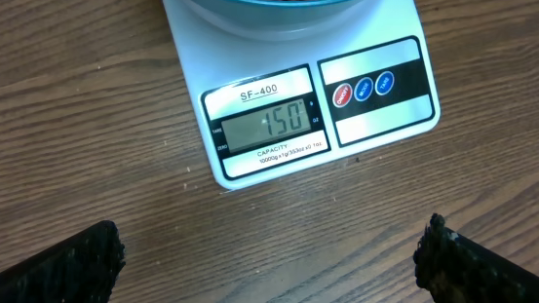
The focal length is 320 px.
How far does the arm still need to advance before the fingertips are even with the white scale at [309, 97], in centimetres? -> 11.4 cm.
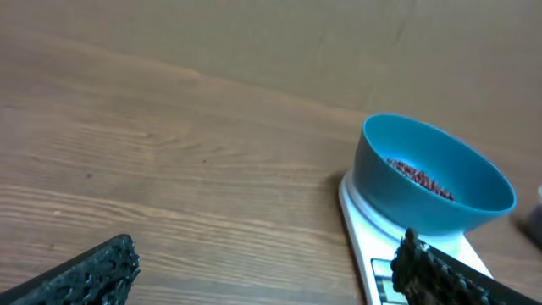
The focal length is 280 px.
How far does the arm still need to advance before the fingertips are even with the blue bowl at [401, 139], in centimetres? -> 28.0 cm.
